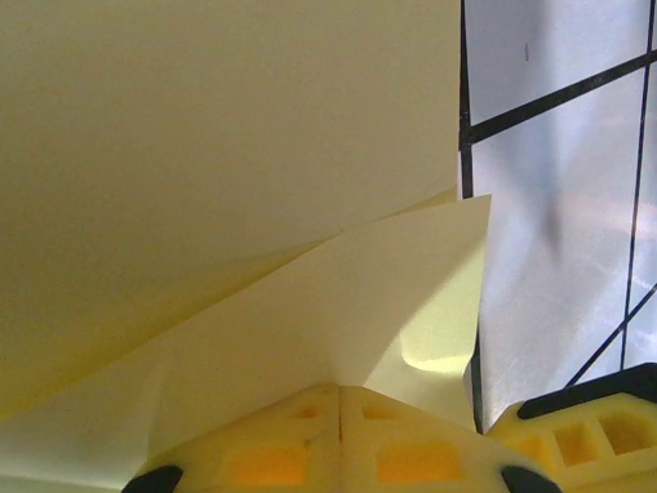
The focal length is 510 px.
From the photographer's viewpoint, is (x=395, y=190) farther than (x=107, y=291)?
Yes

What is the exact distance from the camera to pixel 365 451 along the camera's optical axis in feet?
0.23

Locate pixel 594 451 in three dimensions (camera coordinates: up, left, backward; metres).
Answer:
(-0.046, -0.060, -0.117)

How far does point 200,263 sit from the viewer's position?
0.233 feet

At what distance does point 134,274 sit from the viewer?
0.07m

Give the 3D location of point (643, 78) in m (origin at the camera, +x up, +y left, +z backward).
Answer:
(0.054, -0.102, -0.162)

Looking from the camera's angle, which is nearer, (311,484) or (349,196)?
(311,484)

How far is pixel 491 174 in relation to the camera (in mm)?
115

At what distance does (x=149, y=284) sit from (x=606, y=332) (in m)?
0.18

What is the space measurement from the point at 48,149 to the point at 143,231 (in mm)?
15

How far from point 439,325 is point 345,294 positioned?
3.1cm

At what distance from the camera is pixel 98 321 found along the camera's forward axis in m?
0.06

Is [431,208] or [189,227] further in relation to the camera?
[431,208]

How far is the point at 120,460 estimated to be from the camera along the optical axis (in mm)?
69

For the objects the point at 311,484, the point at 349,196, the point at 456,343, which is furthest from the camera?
the point at 456,343

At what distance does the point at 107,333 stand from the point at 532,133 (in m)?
0.10

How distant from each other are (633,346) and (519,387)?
0.10m

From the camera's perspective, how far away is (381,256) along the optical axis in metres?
0.10

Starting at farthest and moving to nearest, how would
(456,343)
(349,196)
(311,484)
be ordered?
1. (456,343)
2. (349,196)
3. (311,484)

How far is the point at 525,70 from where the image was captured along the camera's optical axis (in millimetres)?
115

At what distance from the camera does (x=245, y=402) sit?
8.0cm

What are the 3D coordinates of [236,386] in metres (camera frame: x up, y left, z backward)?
(-0.021, 0.014, -0.079)
